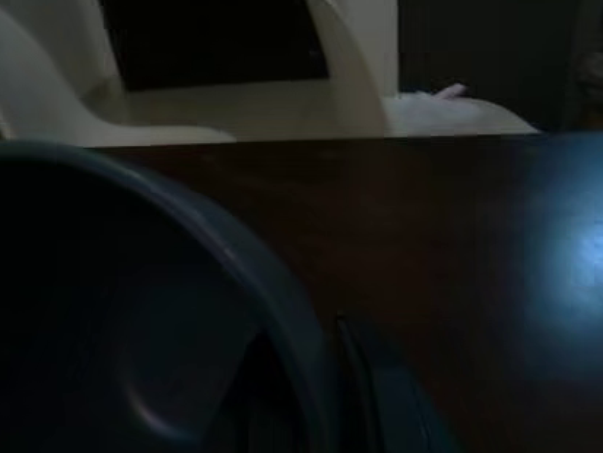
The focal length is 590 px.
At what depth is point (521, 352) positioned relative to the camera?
0.28m

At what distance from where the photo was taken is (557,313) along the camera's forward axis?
302mm

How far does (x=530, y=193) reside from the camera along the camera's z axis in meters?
0.40

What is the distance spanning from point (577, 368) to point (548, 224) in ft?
0.39

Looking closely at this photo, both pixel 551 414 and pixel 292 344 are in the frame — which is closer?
pixel 292 344

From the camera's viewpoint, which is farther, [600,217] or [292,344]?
[600,217]

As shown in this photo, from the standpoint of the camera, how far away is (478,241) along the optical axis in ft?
1.18

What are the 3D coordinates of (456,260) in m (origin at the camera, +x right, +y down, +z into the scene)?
(0.087, 0.020, 0.345)

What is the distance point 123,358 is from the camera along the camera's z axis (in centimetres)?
13.2

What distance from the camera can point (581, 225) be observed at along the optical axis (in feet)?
1.19

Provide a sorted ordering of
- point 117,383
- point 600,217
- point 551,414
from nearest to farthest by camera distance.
point 117,383 → point 551,414 → point 600,217

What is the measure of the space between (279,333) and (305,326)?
10mm

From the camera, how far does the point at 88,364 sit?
0.13m

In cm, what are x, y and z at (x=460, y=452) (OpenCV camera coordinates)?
(2.0, 2.9, 7.7)

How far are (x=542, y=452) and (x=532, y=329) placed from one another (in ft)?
0.24

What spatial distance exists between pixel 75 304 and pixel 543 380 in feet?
0.71

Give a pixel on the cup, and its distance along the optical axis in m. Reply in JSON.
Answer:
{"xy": [69, 396], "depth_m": 0.127}

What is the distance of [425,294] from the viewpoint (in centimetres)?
32.2
